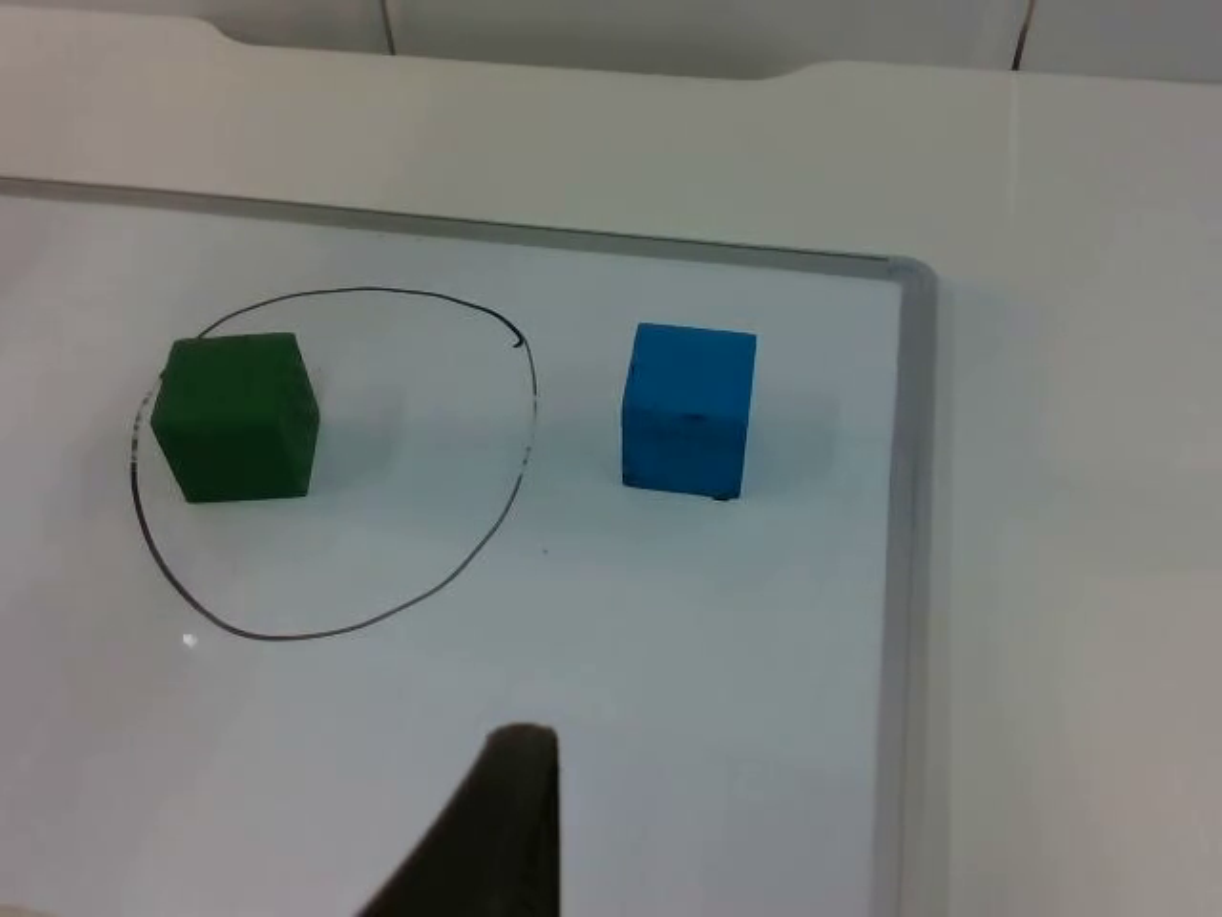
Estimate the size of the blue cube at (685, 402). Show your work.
True size ≈ 6.6 cm
Opposite edges: (676, 492), (694, 329)
Size in the image = √((694 - 676)² + (492 - 329)²) = 164 px
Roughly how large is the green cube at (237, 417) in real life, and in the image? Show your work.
True size ≈ 6.9 cm
Opposite edges: (151, 424), (317, 412)
Size in the image = √((317 - 151)² + (424 - 412)²) = 166 px
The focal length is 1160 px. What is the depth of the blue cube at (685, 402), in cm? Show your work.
Distance from the camera = focal length × true size / size in the image = 1160 × 6.6 / 164 = 46.7 cm
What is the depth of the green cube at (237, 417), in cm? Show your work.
Distance from the camera = focal length × true size / size in the image = 1160 × 6.9 / 166 = 48.2 cm
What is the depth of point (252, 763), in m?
0.41
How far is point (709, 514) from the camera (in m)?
0.47
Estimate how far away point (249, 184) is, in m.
0.64
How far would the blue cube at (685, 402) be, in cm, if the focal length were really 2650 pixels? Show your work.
Distance from the camera = focal length × true size / size in the image = 2650 × 6.6 / 164 = 106.6 cm
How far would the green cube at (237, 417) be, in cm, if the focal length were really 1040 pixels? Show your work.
Distance from the camera = focal length × true size / size in the image = 1040 × 6.9 / 166 = 43.2 cm
